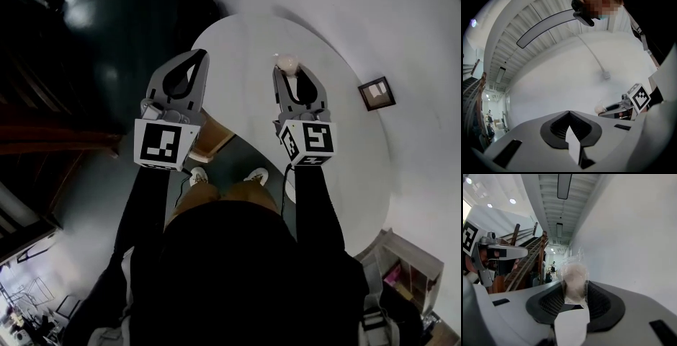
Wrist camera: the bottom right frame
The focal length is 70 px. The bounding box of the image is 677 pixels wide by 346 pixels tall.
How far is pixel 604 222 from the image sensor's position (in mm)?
667

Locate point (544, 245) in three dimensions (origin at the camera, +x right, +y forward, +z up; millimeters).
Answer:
(-1168, 2947, 612)

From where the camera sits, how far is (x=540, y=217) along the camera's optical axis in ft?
6.040

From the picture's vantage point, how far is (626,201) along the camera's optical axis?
1.018ft

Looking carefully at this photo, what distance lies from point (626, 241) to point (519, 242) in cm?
457.2

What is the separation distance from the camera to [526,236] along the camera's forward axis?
3.989 m

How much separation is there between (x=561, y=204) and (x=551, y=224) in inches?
51.80

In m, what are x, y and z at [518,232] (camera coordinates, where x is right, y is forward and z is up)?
(-2.844, 3.008, 1.369)

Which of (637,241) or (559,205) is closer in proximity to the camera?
(637,241)

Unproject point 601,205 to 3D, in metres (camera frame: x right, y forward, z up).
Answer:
(0.426, 0.686, 0.727)

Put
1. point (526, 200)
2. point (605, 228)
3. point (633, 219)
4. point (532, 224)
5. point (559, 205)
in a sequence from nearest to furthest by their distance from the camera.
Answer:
point (633, 219), point (605, 228), point (559, 205), point (526, 200), point (532, 224)

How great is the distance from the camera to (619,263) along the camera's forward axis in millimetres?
477

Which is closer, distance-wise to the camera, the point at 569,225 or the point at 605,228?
the point at 605,228

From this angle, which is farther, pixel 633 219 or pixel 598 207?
pixel 598 207

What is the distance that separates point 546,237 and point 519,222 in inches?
76.75

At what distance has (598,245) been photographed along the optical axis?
2.691 ft

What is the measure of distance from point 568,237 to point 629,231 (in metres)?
3.549

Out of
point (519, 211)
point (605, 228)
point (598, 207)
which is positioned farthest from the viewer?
point (519, 211)

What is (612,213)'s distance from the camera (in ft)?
1.668

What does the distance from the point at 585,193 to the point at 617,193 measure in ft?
3.540

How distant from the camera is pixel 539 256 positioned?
2764 mm

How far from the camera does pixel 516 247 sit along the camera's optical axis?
5.79 inches

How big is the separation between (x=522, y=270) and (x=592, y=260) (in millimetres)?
1459
